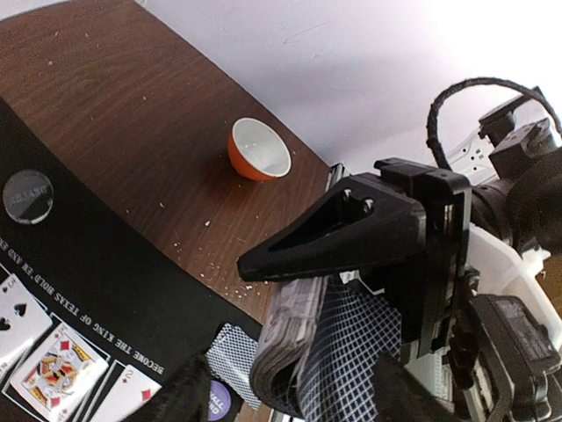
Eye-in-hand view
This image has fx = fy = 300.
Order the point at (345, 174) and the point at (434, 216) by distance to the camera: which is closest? The point at (434, 216)
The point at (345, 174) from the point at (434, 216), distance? Approximately 64.5 centimetres
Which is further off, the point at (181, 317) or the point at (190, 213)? The point at (190, 213)
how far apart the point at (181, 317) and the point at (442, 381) Approximately 67.9 centimetres
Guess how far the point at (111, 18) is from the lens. Approximately 42.7 centimetres
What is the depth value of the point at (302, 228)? Approximately 14.0 centimetres
